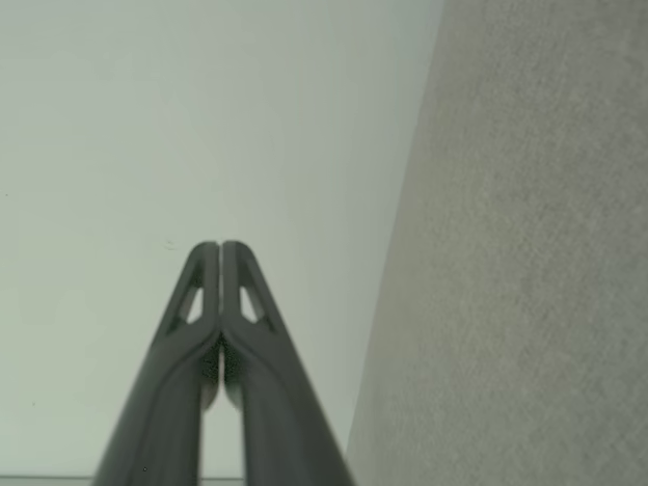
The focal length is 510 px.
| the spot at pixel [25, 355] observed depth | 27.1 inches |
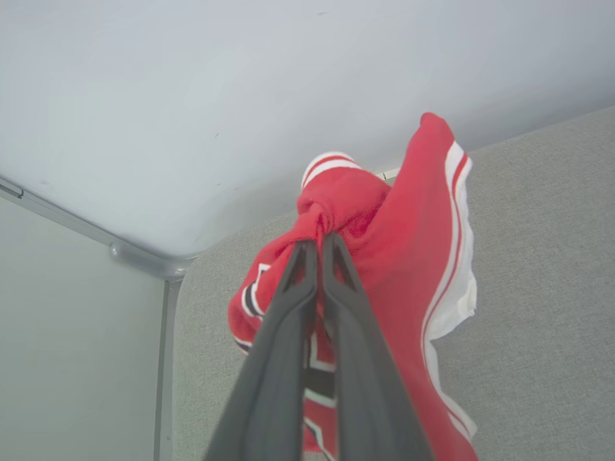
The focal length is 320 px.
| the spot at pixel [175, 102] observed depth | 17.5 inches |
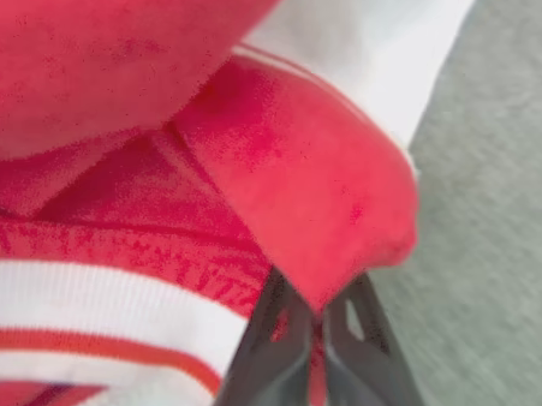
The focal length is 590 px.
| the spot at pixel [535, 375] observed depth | 4.4 inches |
